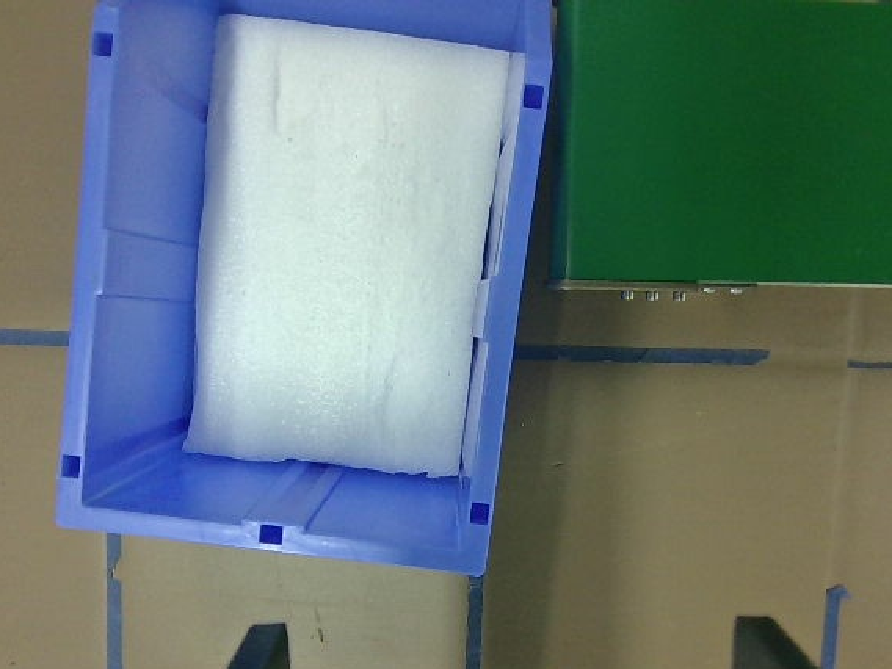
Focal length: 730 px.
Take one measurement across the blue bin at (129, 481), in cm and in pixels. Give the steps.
Actual size ~ 20.0 cm
Edge pixels: (77, 251), (519, 288)
Size in pixels = sqrt((519 - 77)**2 + (288 - 251)**2) = 444 px
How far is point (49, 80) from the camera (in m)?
0.453
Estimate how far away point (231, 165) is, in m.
0.426
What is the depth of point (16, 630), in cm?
48.5
